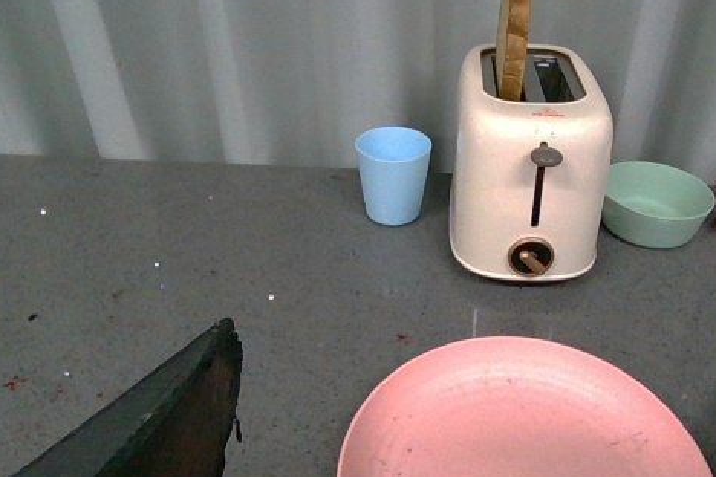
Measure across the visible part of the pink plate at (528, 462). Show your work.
True size ≈ 23.0 cm
Edges: (340, 454), (701, 454)
Apparent size = 701 - 340 = 361 px
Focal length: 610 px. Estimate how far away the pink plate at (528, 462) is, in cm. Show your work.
Depth = focal length * true size / apparent size = 610 * 23.0 / 361 = 38.9 cm
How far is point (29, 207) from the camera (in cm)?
66.1
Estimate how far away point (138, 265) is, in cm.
57.8
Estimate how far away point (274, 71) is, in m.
0.713
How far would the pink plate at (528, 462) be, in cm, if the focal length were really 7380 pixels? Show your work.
Depth = focal length * true size / apparent size = 7380 * 23.0 / 361 = 470.2 cm
